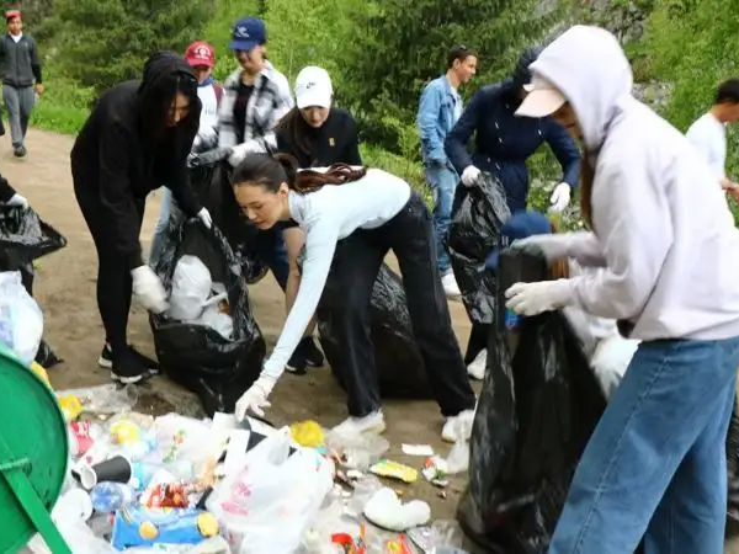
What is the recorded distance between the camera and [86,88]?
17183 millimetres

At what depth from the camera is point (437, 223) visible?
5317 mm

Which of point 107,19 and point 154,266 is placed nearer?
point 154,266

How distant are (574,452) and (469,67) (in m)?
3.40

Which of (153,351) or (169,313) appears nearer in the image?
(169,313)

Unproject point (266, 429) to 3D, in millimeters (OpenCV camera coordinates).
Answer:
(-360, 532, 2935)

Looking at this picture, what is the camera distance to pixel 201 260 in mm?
3382

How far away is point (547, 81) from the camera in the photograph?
74.3 inches

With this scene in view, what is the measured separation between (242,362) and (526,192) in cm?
178

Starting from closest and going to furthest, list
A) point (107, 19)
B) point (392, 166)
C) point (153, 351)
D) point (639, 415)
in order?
1. point (639, 415)
2. point (153, 351)
3. point (392, 166)
4. point (107, 19)

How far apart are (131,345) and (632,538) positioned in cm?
245

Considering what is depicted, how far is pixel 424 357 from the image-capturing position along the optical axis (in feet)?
11.3

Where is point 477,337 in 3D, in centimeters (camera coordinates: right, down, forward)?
(51, 29, 406)

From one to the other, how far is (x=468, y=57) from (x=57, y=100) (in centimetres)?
1218

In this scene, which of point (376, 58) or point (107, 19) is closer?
point (376, 58)

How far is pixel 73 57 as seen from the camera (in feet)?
59.9

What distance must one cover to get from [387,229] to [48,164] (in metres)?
6.50

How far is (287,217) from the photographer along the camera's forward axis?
292 centimetres

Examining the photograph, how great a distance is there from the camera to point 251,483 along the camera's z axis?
2.44 meters

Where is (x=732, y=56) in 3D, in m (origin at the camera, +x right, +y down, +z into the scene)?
(3.01, -1.84, 7.15)

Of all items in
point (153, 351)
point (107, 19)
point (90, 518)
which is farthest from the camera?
point (107, 19)

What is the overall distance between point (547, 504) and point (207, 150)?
8.22ft

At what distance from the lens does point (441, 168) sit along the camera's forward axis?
208 inches
